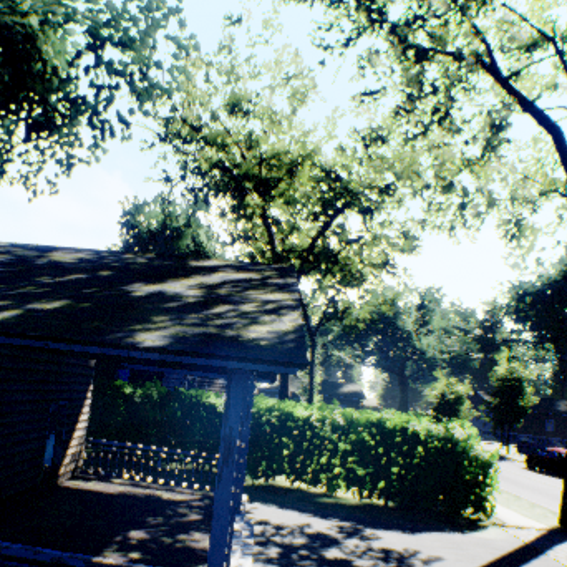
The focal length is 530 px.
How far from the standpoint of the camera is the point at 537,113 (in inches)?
810

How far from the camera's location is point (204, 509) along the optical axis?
41.2 feet

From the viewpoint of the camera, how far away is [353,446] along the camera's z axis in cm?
1700

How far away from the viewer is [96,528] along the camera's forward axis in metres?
9.70

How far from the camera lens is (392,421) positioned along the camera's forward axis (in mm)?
17852

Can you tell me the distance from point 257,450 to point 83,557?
12.7 m

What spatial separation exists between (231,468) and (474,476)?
523 inches

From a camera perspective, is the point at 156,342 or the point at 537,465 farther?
the point at 537,465

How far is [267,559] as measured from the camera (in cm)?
984

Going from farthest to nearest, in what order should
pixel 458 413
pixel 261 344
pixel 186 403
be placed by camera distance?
pixel 458 413 → pixel 186 403 → pixel 261 344

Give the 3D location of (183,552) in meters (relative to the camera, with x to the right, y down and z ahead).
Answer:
(-1.83, 5.00, 9.08)

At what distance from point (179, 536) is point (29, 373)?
4872 mm

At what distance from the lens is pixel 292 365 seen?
17.2 ft

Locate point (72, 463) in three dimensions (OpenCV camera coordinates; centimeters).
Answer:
(-609, 521, 1401)

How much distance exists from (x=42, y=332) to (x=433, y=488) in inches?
565

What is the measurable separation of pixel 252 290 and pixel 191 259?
305cm

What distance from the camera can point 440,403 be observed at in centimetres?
2855

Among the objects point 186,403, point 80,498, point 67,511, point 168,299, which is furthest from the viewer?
point 186,403

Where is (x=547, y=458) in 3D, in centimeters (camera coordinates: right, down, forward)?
(1637, 1136, 3584)

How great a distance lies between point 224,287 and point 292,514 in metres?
8.40

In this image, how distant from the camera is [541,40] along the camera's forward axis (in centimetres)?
2059

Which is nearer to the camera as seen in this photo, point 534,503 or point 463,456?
point 463,456

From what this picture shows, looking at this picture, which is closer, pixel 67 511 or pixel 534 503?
pixel 67 511
